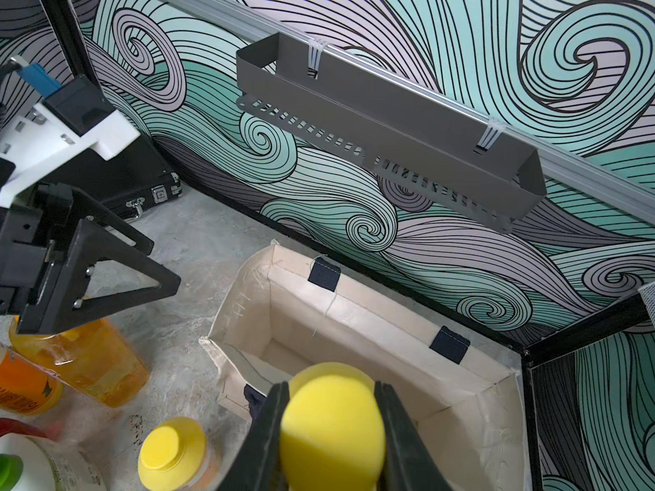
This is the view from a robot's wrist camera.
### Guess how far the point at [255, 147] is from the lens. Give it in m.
0.616

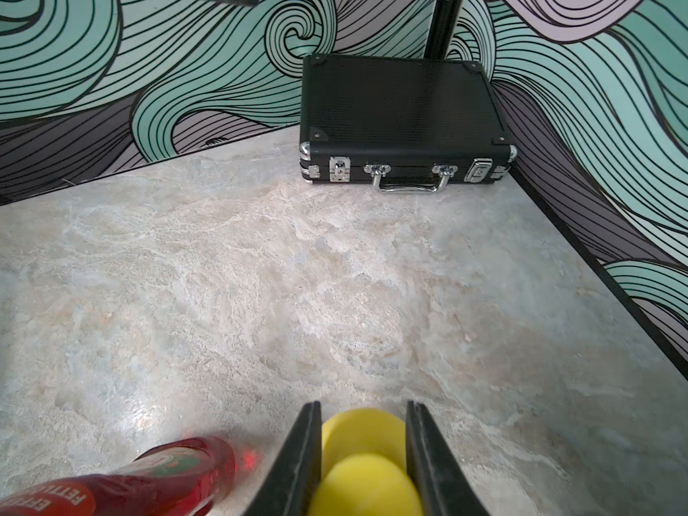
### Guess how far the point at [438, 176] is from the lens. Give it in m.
0.406

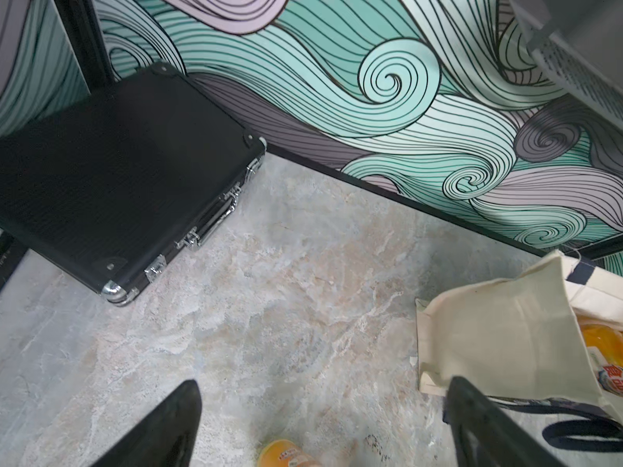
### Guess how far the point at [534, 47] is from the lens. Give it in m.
0.242

